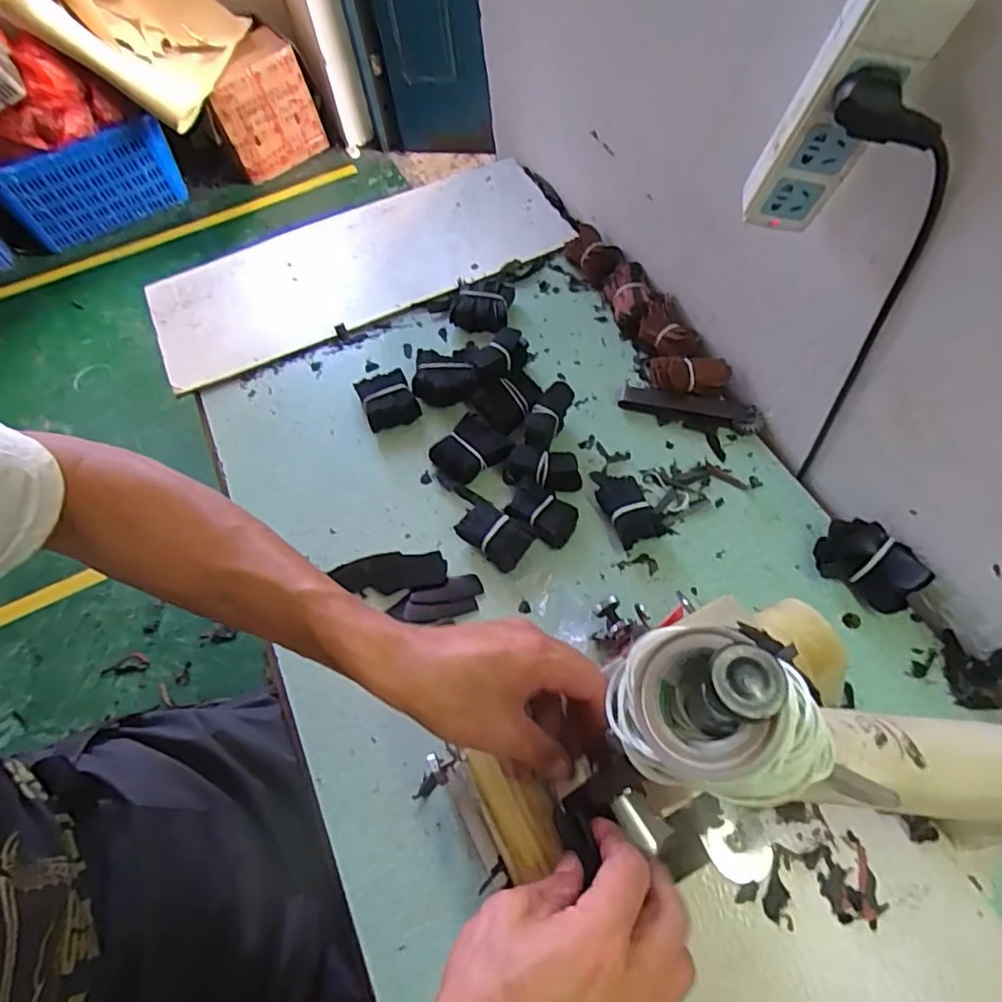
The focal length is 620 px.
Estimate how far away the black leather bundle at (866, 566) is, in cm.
55.7
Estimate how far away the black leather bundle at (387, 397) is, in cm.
70.5
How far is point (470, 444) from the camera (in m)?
0.63
